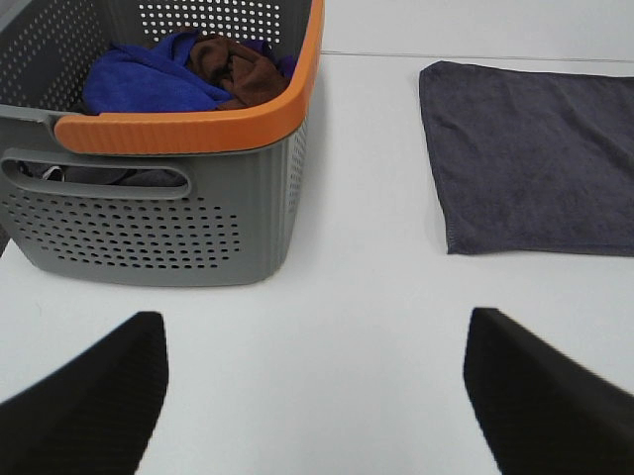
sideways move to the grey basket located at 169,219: left: 4.0 inches
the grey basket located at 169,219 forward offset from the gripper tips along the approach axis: 9.0 inches
